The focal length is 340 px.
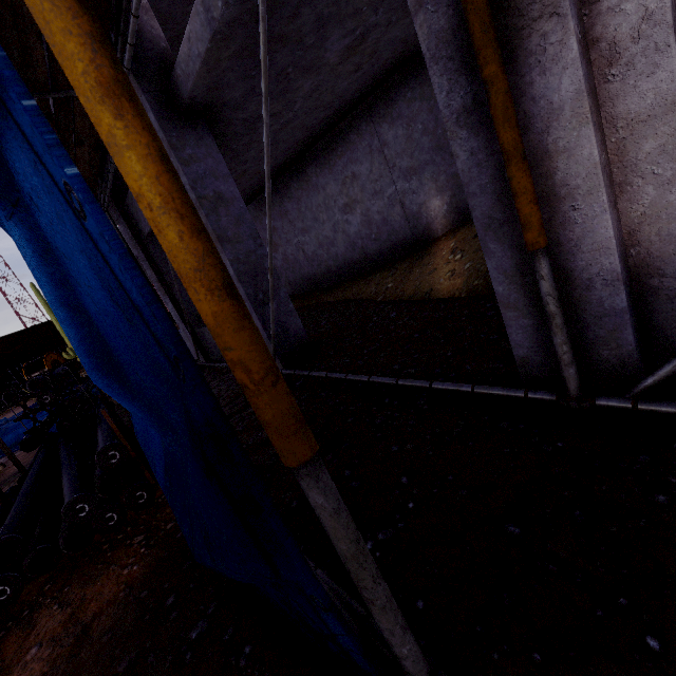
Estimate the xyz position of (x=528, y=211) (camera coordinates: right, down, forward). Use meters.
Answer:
(0.87, -0.57, 1.54)

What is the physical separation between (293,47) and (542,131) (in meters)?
3.63

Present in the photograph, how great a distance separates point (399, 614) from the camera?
949 mm

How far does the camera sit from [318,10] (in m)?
3.44

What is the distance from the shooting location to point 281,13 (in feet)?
10.7

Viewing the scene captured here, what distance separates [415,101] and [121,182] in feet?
20.3

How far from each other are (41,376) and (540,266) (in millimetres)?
6251

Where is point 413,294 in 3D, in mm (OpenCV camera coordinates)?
(1265, -734, 5660)

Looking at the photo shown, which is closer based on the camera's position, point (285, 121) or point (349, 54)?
point (349, 54)

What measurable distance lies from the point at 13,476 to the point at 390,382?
6945 millimetres

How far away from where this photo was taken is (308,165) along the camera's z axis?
8.40 meters

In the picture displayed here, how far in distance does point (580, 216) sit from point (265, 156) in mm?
2275

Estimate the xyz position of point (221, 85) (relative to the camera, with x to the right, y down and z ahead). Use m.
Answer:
(-1.37, -2.97, 3.96)

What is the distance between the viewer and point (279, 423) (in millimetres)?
737

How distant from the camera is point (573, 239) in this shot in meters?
1.64

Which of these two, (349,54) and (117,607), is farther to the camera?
(349,54)

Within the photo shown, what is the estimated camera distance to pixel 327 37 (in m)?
3.97

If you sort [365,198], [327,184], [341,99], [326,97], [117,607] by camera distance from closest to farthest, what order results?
[117,607], [326,97], [341,99], [365,198], [327,184]

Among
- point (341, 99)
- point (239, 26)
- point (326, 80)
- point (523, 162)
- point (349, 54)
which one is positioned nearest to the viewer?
point (523, 162)

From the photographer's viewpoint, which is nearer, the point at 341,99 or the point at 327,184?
the point at 341,99

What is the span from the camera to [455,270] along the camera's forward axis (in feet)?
16.6

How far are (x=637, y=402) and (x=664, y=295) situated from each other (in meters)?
0.53

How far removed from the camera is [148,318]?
2.43 ft
